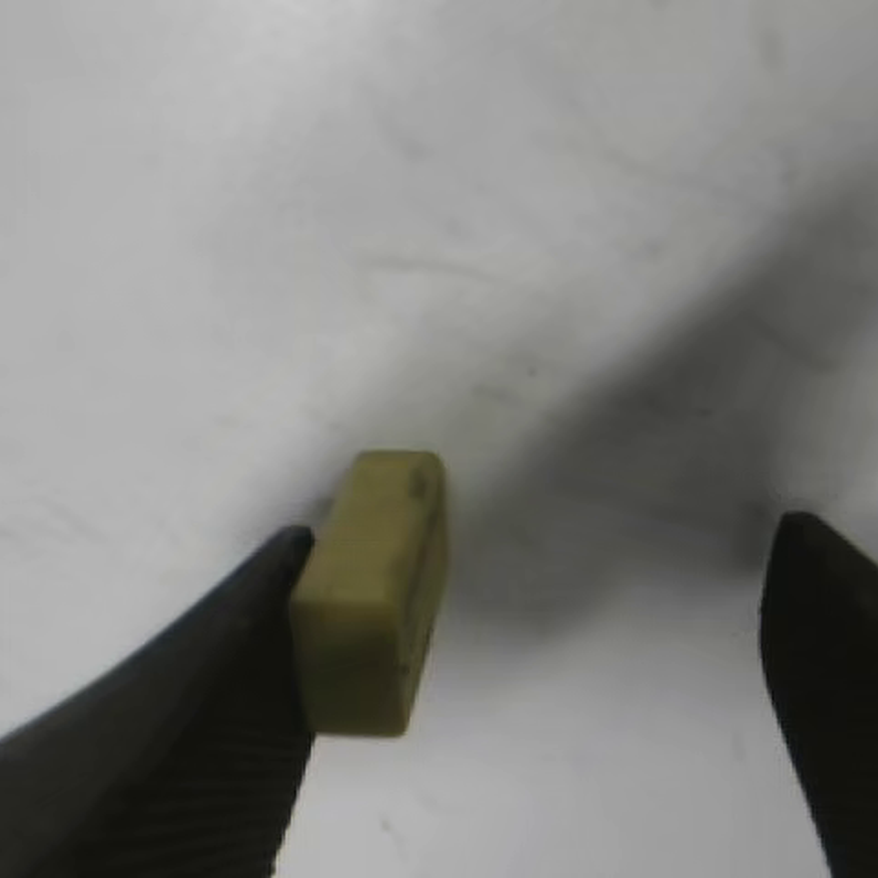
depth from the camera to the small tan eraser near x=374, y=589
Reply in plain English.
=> Somewhere near 9.9 cm.
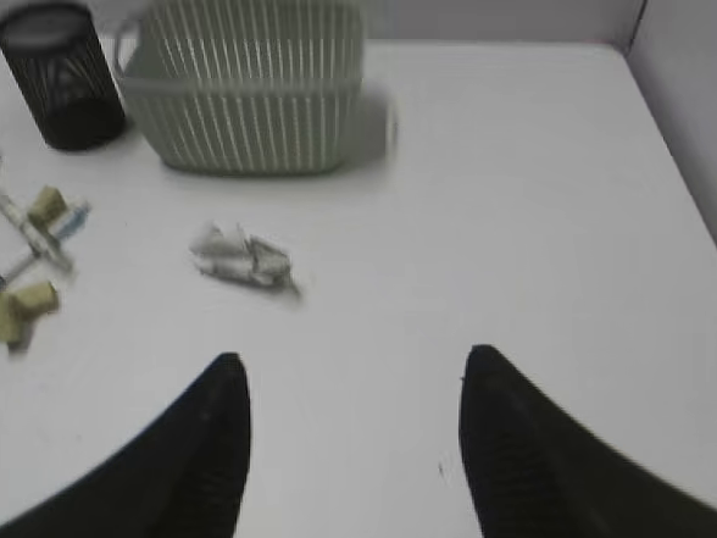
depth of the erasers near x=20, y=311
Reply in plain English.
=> Somewhere near 43.0 cm.
